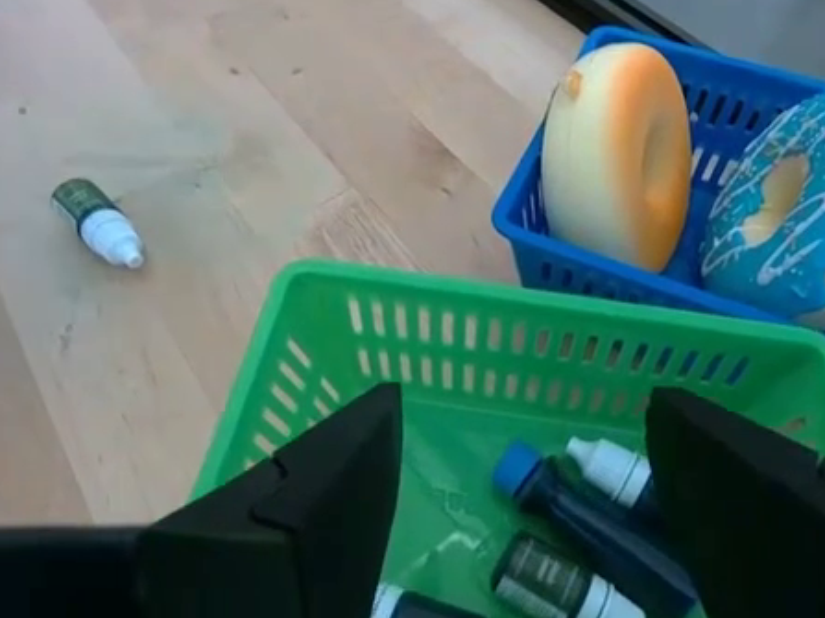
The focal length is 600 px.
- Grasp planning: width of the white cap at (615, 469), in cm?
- 1.4 centimeters
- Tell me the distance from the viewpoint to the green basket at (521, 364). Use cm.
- 18.3 centimeters
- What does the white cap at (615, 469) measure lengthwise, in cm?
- 2.4 centimeters
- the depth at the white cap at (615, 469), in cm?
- 17.3 centimeters
